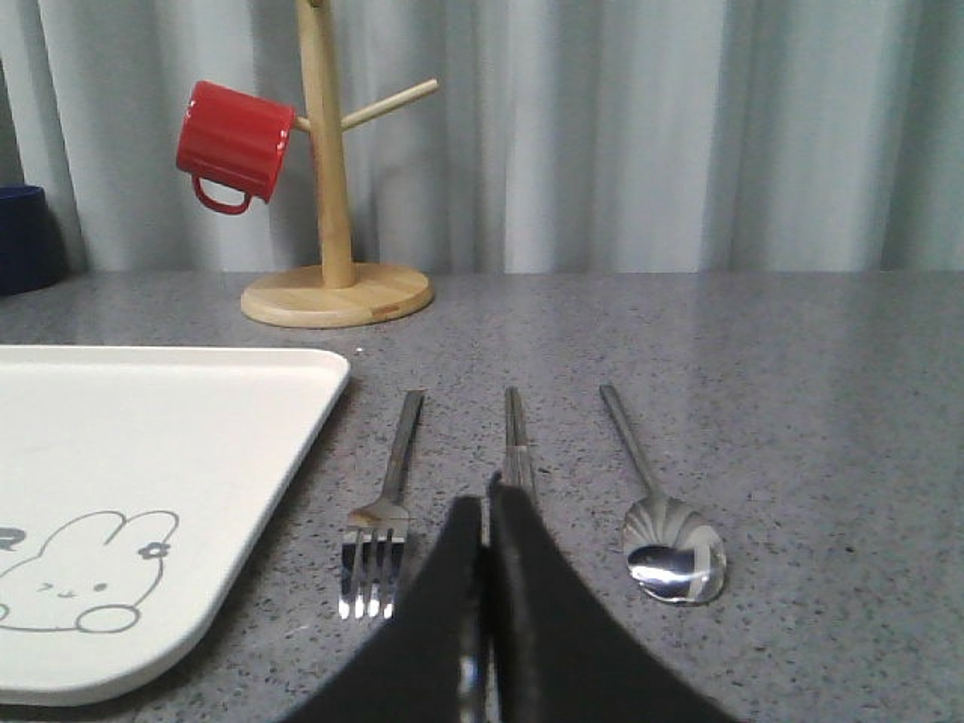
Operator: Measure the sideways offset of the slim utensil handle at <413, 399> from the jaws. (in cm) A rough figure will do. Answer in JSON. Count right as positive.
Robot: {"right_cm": -4}
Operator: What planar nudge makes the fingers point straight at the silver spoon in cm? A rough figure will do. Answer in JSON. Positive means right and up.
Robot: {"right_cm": 7, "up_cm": -9}
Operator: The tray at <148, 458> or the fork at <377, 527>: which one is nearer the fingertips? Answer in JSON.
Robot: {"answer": "fork"}
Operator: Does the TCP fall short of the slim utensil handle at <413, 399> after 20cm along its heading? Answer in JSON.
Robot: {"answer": true}
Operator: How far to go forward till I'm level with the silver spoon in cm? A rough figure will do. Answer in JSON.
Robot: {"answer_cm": 13}
